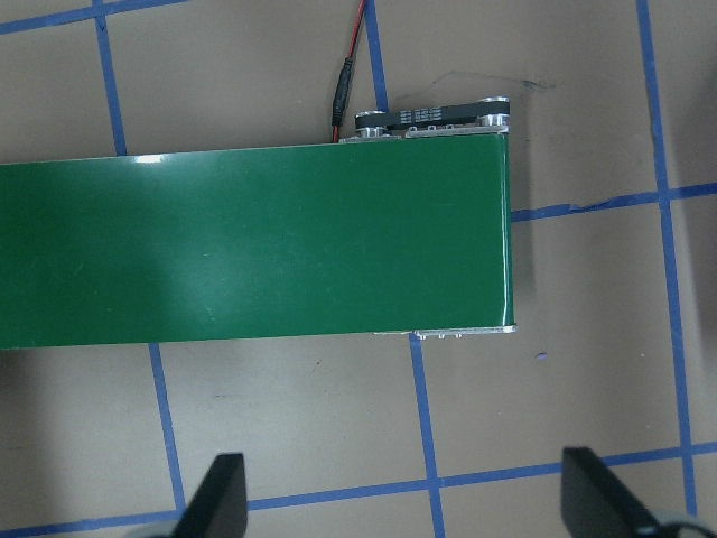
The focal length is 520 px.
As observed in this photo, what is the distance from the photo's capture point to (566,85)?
18.29 inches

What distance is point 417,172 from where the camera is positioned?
408mm

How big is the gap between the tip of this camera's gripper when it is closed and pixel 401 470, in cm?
36.5

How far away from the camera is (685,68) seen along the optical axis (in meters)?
0.460

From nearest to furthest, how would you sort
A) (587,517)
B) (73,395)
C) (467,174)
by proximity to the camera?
(587,517) < (467,174) < (73,395)

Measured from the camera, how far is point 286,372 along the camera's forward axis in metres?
0.493

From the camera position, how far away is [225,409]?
497mm

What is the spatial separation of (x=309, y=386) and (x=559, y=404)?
0.237 m

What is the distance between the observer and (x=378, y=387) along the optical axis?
492 mm

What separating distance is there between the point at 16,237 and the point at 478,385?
421mm

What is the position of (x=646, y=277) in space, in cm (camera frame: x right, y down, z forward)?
(26.0, 1.1, 47.6)

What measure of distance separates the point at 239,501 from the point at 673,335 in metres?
0.469

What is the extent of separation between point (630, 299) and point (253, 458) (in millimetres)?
386

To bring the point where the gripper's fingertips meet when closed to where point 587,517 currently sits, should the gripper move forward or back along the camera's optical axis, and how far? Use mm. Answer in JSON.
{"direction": "back", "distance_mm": 31}

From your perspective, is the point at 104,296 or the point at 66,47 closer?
the point at 104,296

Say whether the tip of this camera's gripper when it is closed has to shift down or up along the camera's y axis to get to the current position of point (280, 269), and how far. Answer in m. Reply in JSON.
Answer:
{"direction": "up", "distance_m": 0.057}

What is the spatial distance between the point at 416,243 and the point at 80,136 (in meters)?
0.329

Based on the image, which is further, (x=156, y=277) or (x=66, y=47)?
(x=66, y=47)

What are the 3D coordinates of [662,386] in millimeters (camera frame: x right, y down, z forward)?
(279, 113, 484)

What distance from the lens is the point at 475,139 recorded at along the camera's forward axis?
0.403m

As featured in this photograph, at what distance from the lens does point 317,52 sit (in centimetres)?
46.8

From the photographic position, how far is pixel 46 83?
1.564 feet

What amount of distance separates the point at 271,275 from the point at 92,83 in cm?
25.4

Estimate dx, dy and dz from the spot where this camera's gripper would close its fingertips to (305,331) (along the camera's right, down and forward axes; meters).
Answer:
(-0.060, -0.006, 0.263)

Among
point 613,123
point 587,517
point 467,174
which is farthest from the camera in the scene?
point 613,123

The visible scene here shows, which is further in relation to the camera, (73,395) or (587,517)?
(73,395)

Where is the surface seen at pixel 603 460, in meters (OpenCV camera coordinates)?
(0.227, 0.185, 0.492)
